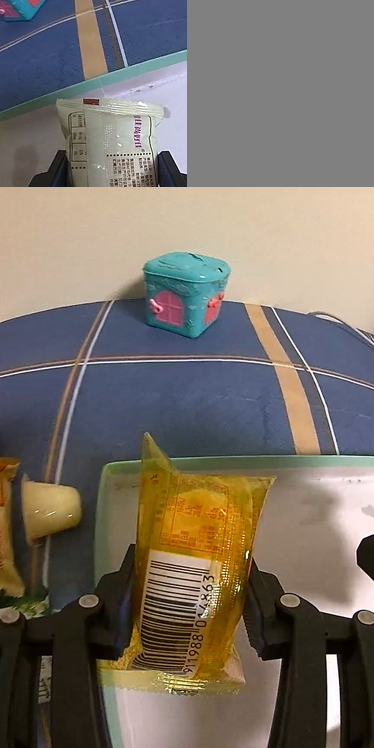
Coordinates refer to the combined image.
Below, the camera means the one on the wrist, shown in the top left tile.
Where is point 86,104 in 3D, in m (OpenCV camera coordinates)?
(-0.004, 0.006, 0.113)

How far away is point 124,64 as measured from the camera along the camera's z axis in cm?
21.6

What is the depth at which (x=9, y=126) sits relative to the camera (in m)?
0.213

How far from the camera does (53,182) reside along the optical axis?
0.085 meters

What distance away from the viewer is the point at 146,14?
0.241 m

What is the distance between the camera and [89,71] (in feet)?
0.740

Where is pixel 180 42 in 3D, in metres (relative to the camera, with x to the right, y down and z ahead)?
(0.092, -0.055, 0.209)

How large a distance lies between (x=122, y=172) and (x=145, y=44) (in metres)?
0.156

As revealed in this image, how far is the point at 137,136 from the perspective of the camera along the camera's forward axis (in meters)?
0.107

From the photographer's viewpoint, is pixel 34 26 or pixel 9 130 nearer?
pixel 9 130

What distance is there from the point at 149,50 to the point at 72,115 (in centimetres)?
13.6

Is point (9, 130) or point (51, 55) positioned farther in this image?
point (51, 55)

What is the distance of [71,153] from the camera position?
0.343 ft

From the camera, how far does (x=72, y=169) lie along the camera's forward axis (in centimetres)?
10.1

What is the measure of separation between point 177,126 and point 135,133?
8.1 cm

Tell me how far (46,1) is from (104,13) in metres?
0.129

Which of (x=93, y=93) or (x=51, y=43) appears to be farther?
(x=51, y=43)
